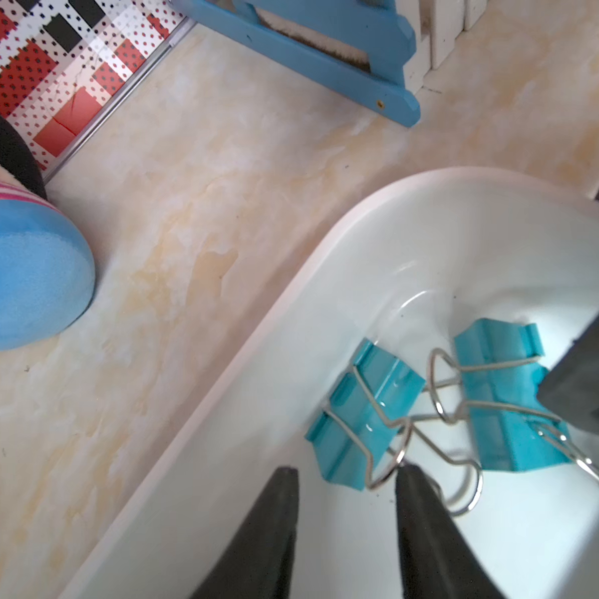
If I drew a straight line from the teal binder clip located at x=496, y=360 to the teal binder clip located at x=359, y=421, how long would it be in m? roughly 0.06 m
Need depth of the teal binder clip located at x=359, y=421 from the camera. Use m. roughly 0.14 m
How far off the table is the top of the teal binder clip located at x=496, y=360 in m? roughly 0.02 m
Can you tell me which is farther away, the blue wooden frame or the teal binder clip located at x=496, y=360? the blue wooden frame
